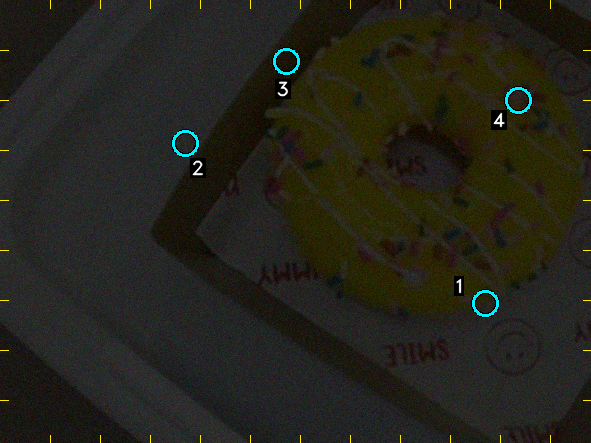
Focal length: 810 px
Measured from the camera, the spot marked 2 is 0.259 meters away.
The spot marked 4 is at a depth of 0.227 meters.
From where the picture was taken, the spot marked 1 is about 0.242 meters away.
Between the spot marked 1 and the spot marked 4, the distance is 0.063 meters.
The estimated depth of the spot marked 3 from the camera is 0.244 meters.
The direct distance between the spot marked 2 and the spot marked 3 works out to 0.042 meters.
